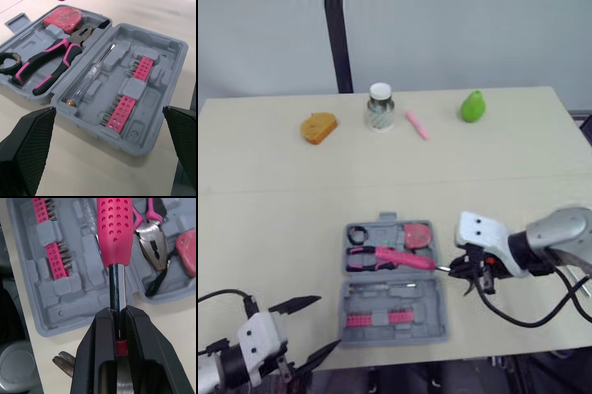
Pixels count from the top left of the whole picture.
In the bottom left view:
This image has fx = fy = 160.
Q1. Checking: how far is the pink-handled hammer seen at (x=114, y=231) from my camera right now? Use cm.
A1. Roughly 9.1 cm.

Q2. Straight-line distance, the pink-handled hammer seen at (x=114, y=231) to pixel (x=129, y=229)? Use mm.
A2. Roughly 9 mm.

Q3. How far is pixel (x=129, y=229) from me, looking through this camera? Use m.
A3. Roughly 0.093 m.

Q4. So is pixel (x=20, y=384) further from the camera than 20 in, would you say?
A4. No.

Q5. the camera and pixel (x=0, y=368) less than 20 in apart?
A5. Yes.

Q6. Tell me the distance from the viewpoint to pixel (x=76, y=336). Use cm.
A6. Roughly 19.8 cm.

